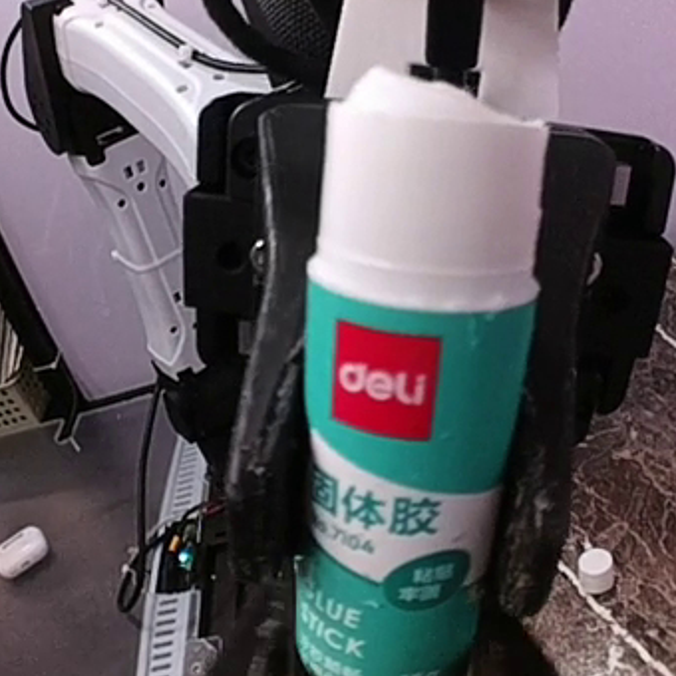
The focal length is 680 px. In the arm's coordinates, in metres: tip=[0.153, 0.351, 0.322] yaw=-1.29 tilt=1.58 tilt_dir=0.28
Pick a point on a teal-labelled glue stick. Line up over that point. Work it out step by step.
Teal-labelled glue stick: at (424, 287)
Spot straight below the gripper: below the picture
Offset right in the picture: about 0.018 m
Offset up in the picture: about -0.010 m (measured parallel to the ground, though from here the point appears above the landing spot)
Picture right, in the arm's axes = (cos(yaw), sin(yaw)) = (cos(-1.29), sin(-1.29)) = (0.277, -0.961)
Picture up, in the arm's axes = (-sin(yaw), cos(yaw)) = (0.961, 0.277)
Move = offset right * picture right + offset up * picture up = 0.018 * (0.277, -0.961) + (-0.010) * (0.961, 0.277) = (-0.005, -0.020) m
New position = tip + move = (0.153, 0.351) + (-0.005, -0.020) = (0.148, 0.331) m
Distance to move = sqrt((-0.005)^2 + (-0.020)^2) = 0.021 m
Lined up before the move (within 0.02 m)? 0.021 >= 0.02, so no
